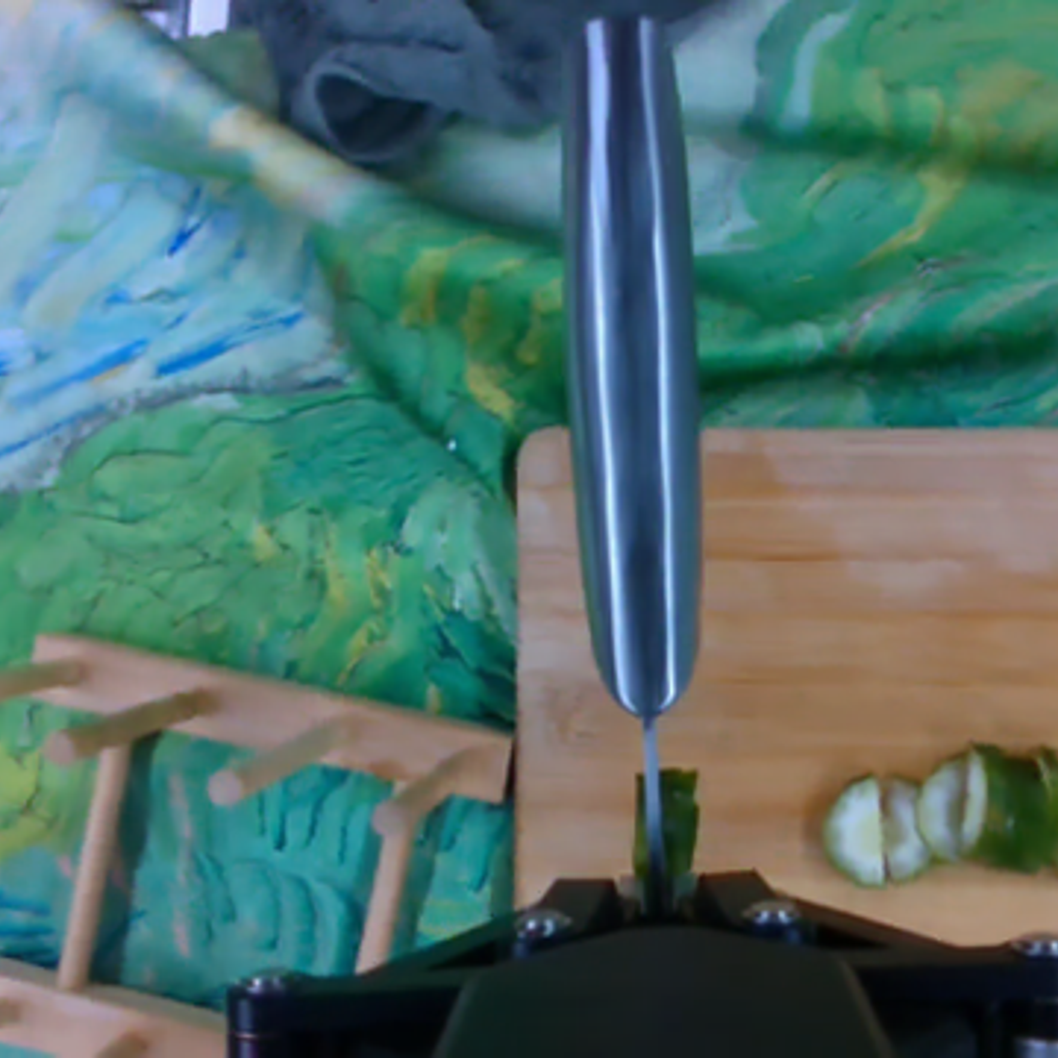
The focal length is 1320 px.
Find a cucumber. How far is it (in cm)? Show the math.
Location: (850, 833)
Opposite edges: (849, 784), (857, 884)
Apparent size = sqrt((857 - 849)**2 + (884 - 784)**2) = 100 px
True size ~ 3.0 cm
Depth = focal length * true size / apparent size = 1320 * 3.0 / 100 = 39.6 cm
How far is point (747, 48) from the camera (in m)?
0.419
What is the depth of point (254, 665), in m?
0.436
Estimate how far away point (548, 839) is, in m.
0.415
